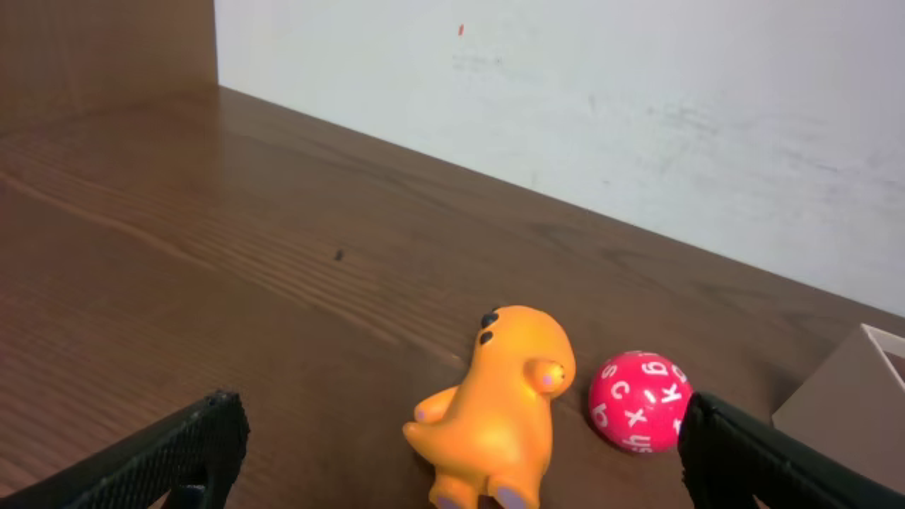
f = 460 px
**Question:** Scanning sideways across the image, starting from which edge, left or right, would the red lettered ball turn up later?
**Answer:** Left.

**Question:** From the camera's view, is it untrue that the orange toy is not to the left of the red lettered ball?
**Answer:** Yes.

